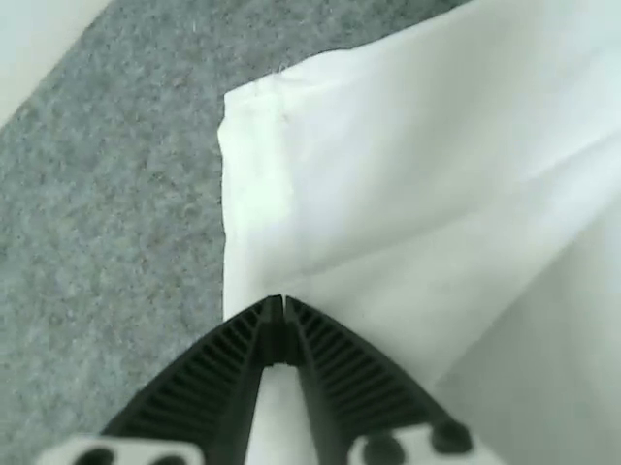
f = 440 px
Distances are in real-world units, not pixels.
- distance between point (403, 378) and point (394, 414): 10 mm
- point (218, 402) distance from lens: 89 mm
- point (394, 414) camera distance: 87 mm
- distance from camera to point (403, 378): 95 mm
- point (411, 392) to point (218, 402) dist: 39 mm
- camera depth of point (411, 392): 91 mm
